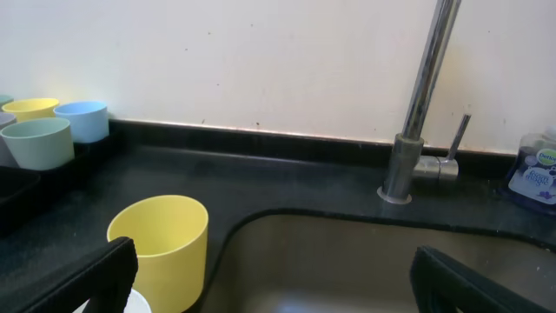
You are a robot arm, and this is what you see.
The tap seen at 426,103 is located 32 cm from the end effector's fingertips.
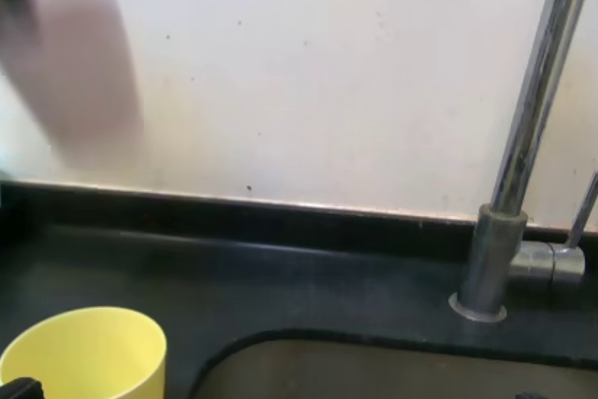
The yellow cup seen at 87,382 is located 20 cm from the end effector's fingertips.
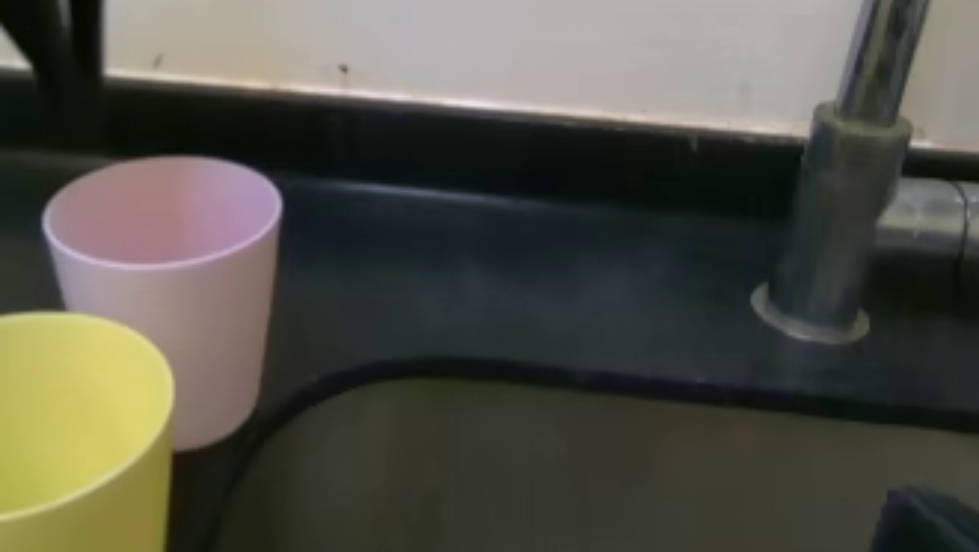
The pink cup is located 20 cm from the end effector's fingertips.
